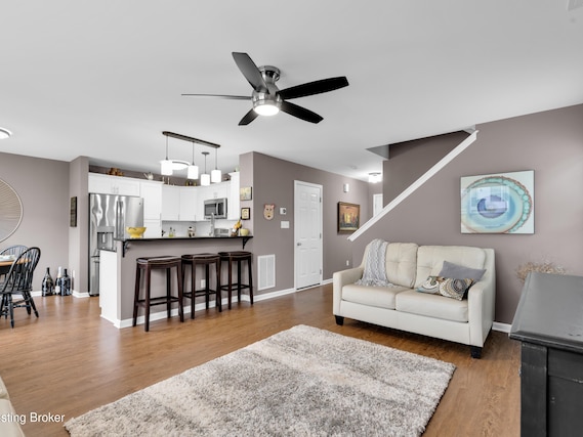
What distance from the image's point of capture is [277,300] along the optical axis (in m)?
5.01

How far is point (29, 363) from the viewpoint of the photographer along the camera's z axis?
2.56 m

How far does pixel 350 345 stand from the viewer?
9.96ft

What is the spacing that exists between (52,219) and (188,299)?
3199mm

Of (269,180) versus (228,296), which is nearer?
(228,296)

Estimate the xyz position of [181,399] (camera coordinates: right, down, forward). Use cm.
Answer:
(-75, 123, 205)

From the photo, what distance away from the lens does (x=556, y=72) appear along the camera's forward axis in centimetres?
256

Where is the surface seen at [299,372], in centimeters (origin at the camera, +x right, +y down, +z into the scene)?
(6, 124, 247)

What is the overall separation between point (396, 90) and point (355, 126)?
0.98 metres

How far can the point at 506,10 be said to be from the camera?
71.6 inches

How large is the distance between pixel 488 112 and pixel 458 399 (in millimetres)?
2883

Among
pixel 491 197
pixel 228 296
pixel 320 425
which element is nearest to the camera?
pixel 320 425

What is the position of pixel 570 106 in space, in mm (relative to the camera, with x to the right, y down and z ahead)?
(2878, -1156, 3294)

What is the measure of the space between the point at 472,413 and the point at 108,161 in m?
6.10

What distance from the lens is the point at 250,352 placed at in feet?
9.26

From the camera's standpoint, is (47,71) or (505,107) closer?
(47,71)

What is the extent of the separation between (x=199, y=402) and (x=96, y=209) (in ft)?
14.8

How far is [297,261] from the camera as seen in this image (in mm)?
5803

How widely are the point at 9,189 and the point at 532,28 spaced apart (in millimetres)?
6797

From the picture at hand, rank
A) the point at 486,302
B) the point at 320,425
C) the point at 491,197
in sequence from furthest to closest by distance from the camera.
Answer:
the point at 491,197, the point at 486,302, the point at 320,425

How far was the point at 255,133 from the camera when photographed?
4011 millimetres

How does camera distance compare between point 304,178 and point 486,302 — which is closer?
point 486,302

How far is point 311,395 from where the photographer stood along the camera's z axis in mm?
2133
